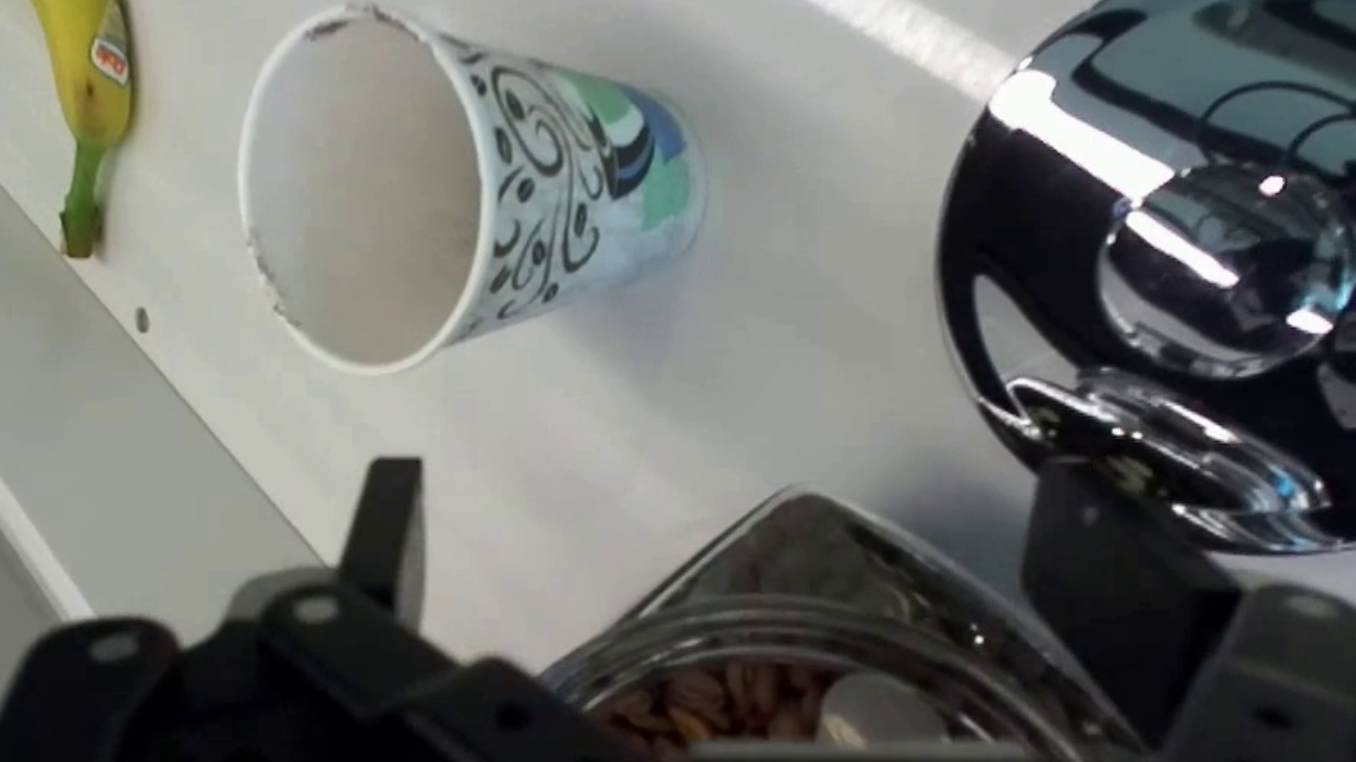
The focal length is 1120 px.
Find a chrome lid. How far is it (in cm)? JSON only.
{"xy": [1212, 230], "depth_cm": 24.4}
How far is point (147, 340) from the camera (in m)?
0.565
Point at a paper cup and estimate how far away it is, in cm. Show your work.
Position in the image: (436, 230)
Endpoints: (247, 236), (629, 86)
Apparent size = sqrt((629 - 247)**2 + (236 - 86)**2) = 410 px
Physical size ~ 11.4 cm
Distance = focal length * physical size / apparent size = 1120 * 11.4 / 410 = 31.1 cm
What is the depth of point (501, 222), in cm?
25.1
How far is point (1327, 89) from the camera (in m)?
0.230
